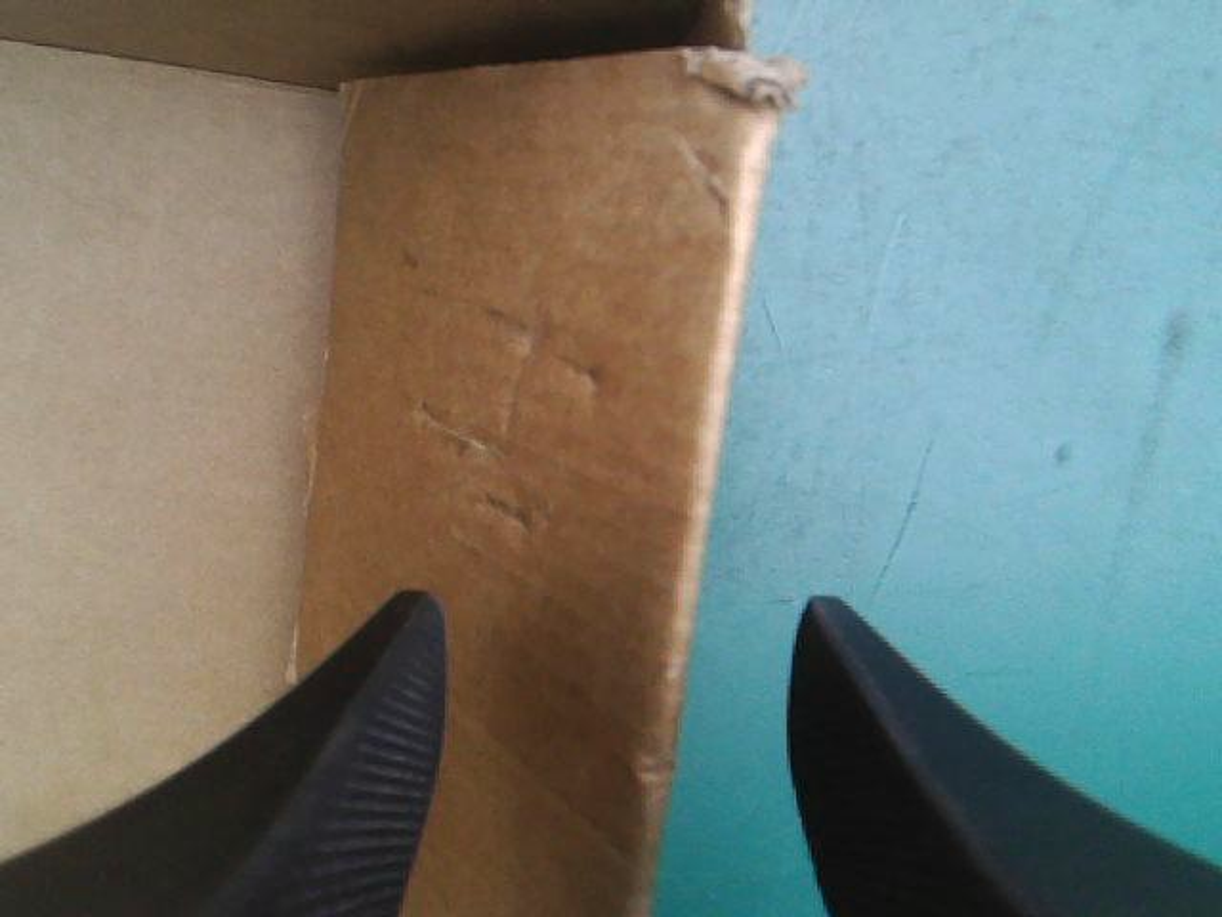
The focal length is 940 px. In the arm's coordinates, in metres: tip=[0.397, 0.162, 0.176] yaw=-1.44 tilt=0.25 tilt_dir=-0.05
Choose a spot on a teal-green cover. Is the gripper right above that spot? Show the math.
Teal-green cover: at (955, 383)
Spot straight below the gripper: (619, 662)
Gap right in the picture ≈ 0.082 m
Gap up in the picture ≈ 0.030 m
Picture right, in the arm's axes = (cos(yaw), sin(yaw)) = (cos(-1.44), sin(-1.44)) = (0.130, -0.991)
Picture up, in the arm's axes = (-sin(yaw), cos(yaw)) = (0.991, 0.130)
Move = gap right * picture right + gap up * picture up = 0.082 * (0.130, -0.991) + 0.030 * (0.991, 0.130) = (0.040, -0.077) m
Goal = tip + move = (0.397, 0.162) + (0.040, -0.077) = (0.437, 0.085) m
Length of the move = sqrt(0.040^2 + (-0.077)^2) = 0.087 m
Lined up (within 0.02 m)? 0.087 >= 0.02, so no
